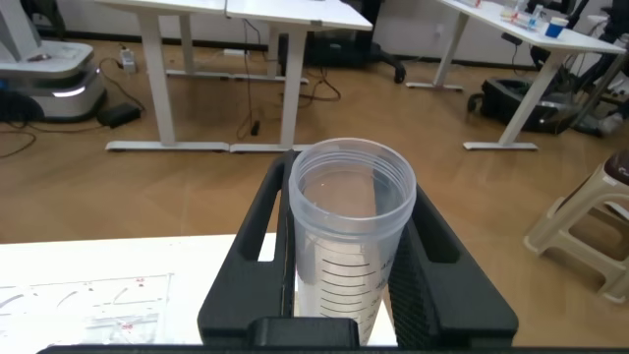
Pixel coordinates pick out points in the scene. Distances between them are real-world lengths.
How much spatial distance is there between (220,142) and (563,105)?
240.4cm

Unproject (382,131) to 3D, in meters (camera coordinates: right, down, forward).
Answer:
(0.467, -0.325, 2.110)

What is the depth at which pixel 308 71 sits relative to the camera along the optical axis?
8.964 feet

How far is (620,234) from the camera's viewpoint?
1.564 metres

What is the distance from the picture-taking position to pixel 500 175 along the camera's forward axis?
1888mm

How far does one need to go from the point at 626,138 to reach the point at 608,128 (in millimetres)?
214

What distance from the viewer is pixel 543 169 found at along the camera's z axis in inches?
78.93

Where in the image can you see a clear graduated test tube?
(350, 245)

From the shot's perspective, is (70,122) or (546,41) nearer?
(546,41)

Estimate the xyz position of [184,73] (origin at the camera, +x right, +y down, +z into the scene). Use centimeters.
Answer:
(-95.1, -79.6, 236.0)

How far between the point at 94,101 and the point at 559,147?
305.9 centimetres

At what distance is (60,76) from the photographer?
1564 millimetres

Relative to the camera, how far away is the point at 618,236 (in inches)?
61.91

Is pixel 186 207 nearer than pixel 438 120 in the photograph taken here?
Yes

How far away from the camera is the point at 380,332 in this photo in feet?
1.025

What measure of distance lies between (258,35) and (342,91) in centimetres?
111.9

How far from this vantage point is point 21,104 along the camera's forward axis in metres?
1.582
